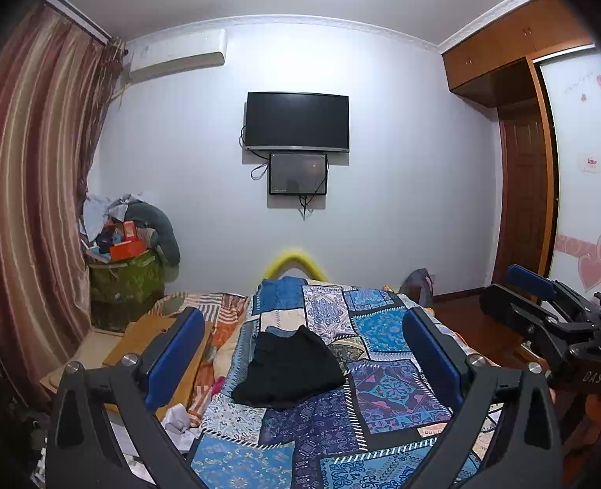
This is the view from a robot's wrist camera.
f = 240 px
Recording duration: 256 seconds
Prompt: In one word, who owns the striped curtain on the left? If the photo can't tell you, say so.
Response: Unknown

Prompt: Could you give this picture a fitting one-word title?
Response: Bedroom

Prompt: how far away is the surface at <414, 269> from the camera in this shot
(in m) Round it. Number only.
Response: 1.9

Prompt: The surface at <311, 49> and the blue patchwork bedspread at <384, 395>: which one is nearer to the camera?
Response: blue patchwork bedspread at <384, 395>

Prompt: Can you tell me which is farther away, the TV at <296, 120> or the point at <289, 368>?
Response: TV

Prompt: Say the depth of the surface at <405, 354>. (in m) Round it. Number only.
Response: 0.6

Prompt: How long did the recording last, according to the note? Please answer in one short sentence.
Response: The recording lasted 256 seconds.

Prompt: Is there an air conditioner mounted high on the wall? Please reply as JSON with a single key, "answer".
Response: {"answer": "yes"}

